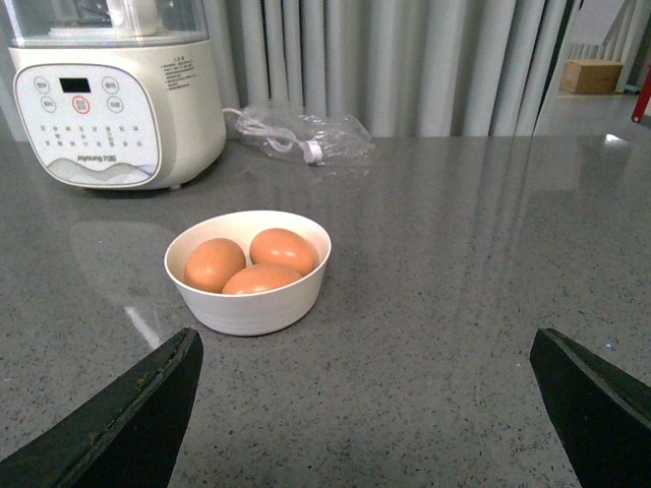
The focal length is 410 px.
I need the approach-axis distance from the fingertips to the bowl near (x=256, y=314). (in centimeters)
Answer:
Approximately 12.3 cm
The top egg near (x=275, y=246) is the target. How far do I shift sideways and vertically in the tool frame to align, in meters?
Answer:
0.047 m to the left and 0.080 m down
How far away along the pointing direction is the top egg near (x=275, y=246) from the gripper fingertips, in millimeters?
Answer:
Approximately 186 mm
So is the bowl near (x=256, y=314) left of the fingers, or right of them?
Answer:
Left
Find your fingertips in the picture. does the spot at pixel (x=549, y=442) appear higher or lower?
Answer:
Lower
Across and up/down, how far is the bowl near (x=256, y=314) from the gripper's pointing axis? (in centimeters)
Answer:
5.2 cm to the left and 9.3 cm down
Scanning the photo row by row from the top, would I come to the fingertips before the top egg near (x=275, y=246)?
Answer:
No
